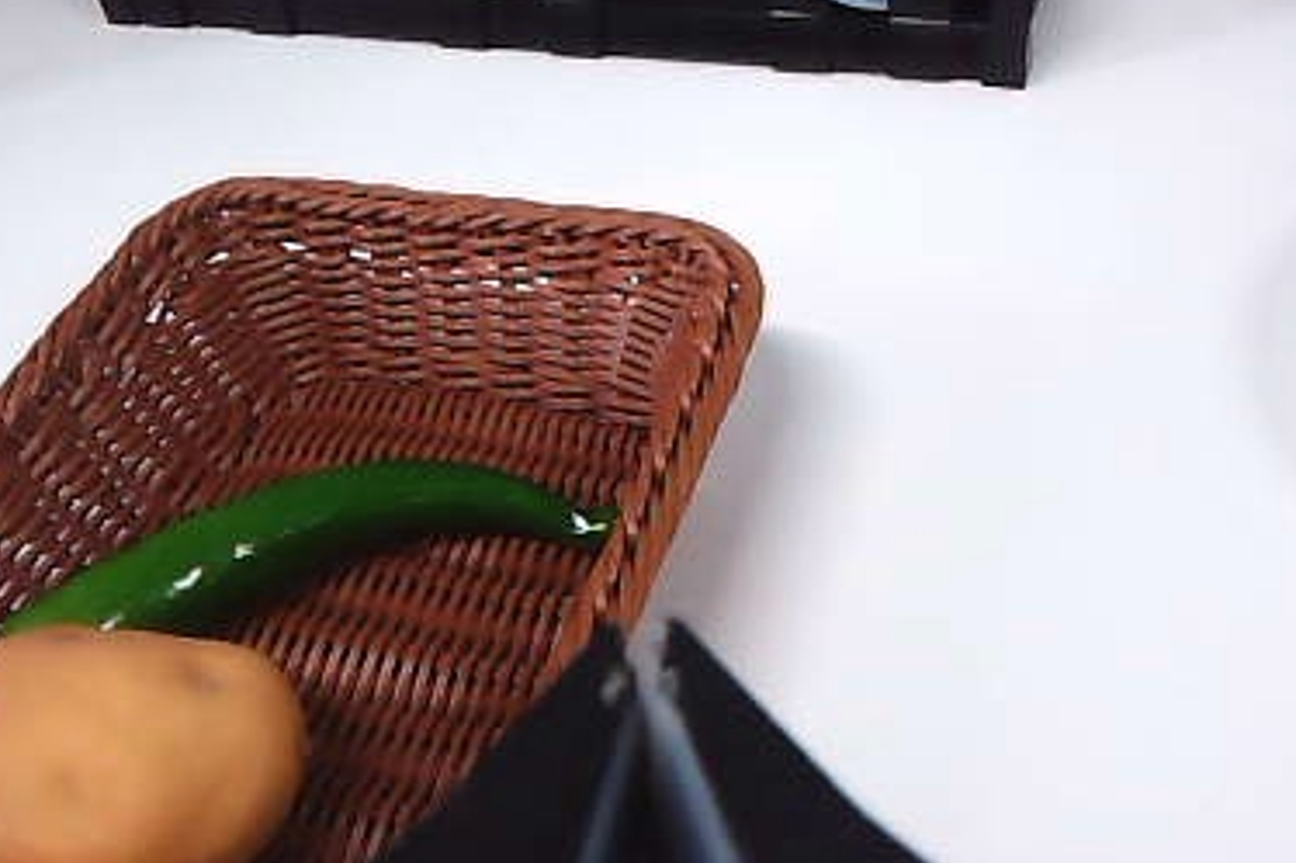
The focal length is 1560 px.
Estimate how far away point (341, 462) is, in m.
0.461
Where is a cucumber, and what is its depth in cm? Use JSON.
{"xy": [303, 532], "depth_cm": 40.4}
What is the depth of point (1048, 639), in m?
0.399
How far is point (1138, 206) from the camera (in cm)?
51.7
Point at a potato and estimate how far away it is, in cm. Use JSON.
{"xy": [84, 771], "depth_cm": 32.2}
